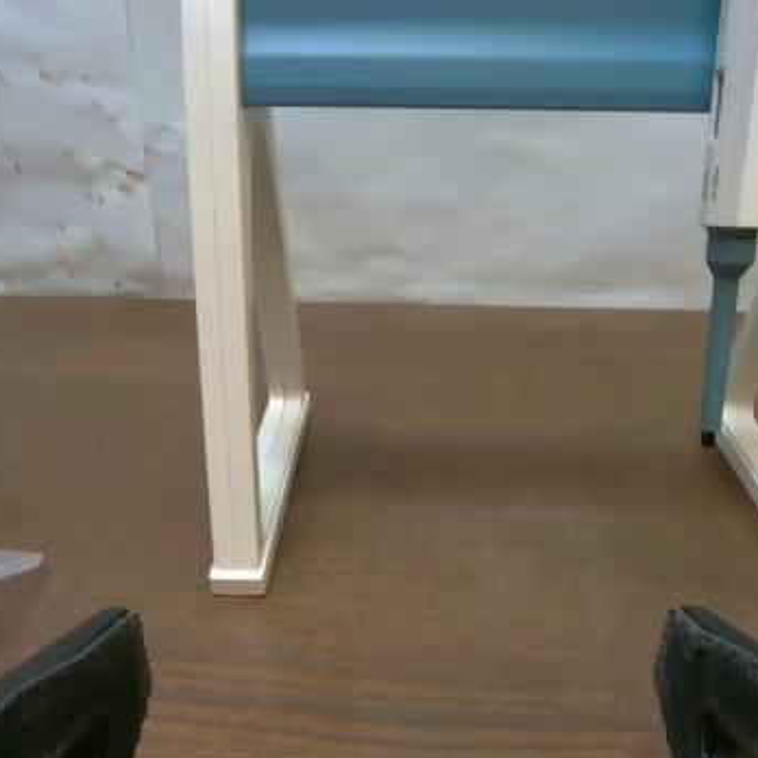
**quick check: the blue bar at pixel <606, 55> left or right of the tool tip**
Right

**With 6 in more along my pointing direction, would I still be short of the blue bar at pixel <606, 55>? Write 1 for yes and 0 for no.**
1

